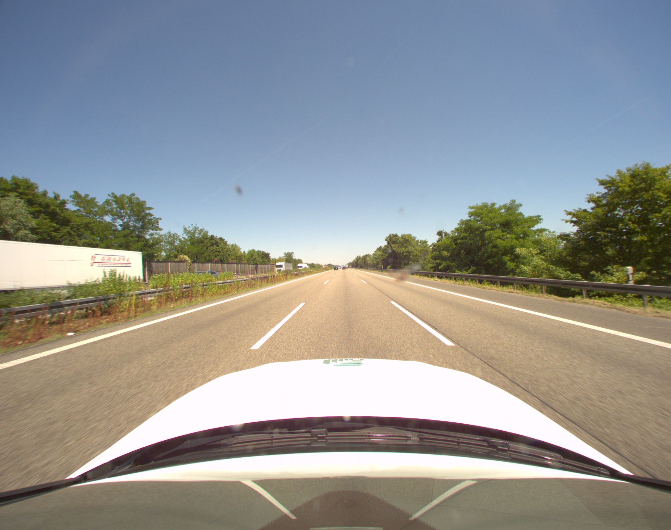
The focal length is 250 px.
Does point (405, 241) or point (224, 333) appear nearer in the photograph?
point (224, 333)

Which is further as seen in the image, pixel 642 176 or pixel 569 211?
pixel 569 211

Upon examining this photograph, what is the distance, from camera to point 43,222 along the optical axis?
2505 cm

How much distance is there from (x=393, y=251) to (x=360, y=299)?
49.1 meters

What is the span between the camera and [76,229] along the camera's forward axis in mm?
29611

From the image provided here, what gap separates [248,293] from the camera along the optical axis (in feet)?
49.7

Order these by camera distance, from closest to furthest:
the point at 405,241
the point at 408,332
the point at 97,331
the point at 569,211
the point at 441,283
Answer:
the point at 408,332
the point at 97,331
the point at 569,211
the point at 441,283
the point at 405,241

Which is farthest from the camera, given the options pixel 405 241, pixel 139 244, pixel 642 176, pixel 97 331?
pixel 405 241

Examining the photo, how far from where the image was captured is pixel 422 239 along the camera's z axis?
56096 millimetres

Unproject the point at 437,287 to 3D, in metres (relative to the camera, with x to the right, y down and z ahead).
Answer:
(6.59, 1.60, 17.03)

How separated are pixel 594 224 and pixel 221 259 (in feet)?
206

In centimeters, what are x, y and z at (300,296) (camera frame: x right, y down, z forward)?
(-205, 171, 1303)

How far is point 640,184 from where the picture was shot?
39.5ft

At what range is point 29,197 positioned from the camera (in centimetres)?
2523

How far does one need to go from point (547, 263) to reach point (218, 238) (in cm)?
6830

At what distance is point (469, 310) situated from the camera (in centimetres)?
826

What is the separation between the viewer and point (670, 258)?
10789 millimetres

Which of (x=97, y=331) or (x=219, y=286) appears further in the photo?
(x=219, y=286)

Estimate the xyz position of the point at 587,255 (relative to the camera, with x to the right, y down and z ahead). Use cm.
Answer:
(1265, -39, 1284)

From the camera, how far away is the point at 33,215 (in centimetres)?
2566

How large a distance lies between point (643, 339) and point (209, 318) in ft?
34.4

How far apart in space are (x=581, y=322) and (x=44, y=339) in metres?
12.8

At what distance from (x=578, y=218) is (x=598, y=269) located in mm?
3202
